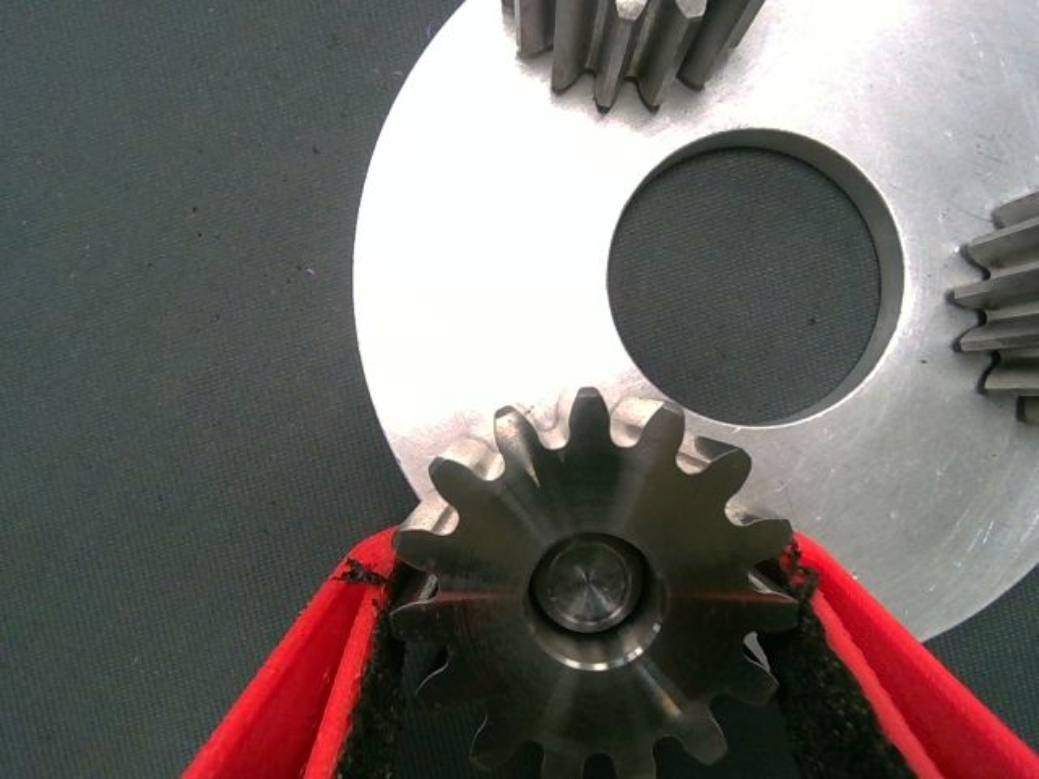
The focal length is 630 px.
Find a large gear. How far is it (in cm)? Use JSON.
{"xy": [593, 609], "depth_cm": 7.4}
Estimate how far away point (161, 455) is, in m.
0.117
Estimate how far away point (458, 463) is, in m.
0.072
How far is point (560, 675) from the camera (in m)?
0.073
